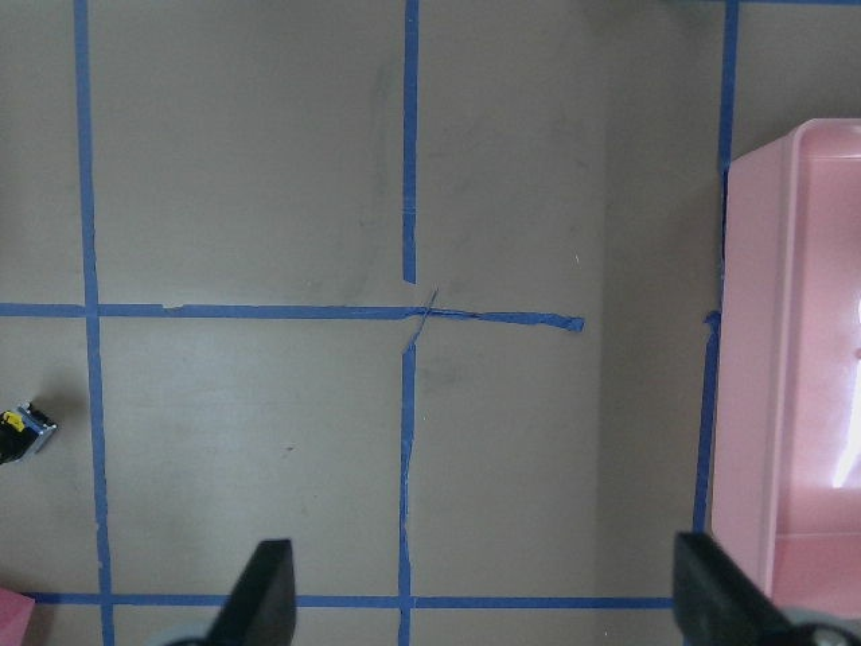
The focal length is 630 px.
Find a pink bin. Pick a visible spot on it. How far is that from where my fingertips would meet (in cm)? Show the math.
Where the fingertips would meet: pixel (479, 550), depth: about 16.0 cm
Pink bin: pixel (802, 548), depth: about 48.8 cm
Ahead = object depth - fingertip depth = 48.8 - 16.0 = 32.8 cm
Right of the fingertips: about 27.8 cm
Down from the fingertips: about 11.7 cm
Total distance = sqrt(ahead^2 + right^2 + down^2) = sqrt(32.8^2 + 27.8^2 + 11.7^2) = 44.6 cm
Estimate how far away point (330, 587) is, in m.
0.507
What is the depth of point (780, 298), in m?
0.387
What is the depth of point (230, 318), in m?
0.479
